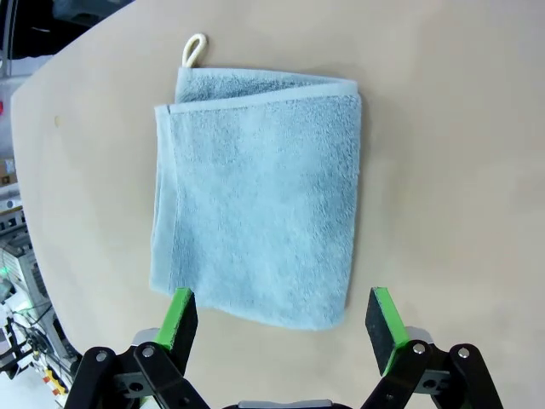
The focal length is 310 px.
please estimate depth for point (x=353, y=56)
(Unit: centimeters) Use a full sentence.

Measured from the camera, point (x=353, y=56) is 18.3 cm away.

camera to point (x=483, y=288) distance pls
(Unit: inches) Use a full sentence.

In this image, the depth of point (x=483, y=288) is roughly 7.3 in.

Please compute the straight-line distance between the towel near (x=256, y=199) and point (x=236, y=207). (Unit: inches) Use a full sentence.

A straight line from the towel near (x=256, y=199) to point (x=236, y=207) would be 0.8 in long.

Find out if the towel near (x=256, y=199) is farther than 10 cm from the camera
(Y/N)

Y.

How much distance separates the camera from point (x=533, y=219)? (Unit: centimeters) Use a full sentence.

Point (x=533, y=219) appears at a camera distance of 15.6 cm.

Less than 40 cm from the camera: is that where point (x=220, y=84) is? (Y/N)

Y.

